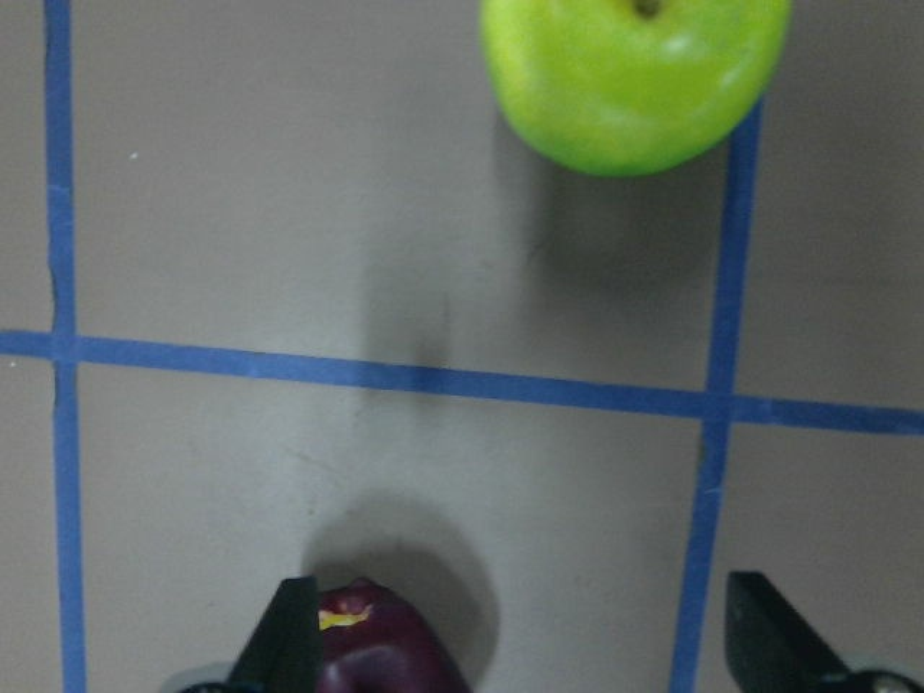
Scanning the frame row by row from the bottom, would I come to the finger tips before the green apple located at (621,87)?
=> Yes.
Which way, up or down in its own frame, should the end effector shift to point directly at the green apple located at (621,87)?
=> It's up in the gripper's frame.
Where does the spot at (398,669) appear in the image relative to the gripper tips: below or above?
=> In the image, the spot at (398,669) is below the gripper tips.
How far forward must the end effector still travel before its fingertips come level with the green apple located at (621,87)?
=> About 0.8 in along the axis.
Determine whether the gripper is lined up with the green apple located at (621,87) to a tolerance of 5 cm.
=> no
